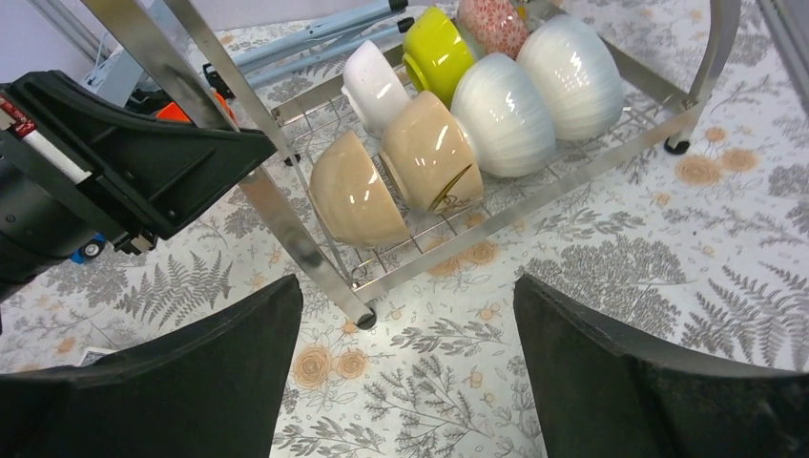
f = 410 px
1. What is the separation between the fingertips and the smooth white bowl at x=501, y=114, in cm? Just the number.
24.6
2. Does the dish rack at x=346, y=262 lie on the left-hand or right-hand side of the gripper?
left
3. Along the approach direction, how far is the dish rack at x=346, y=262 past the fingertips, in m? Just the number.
0.185
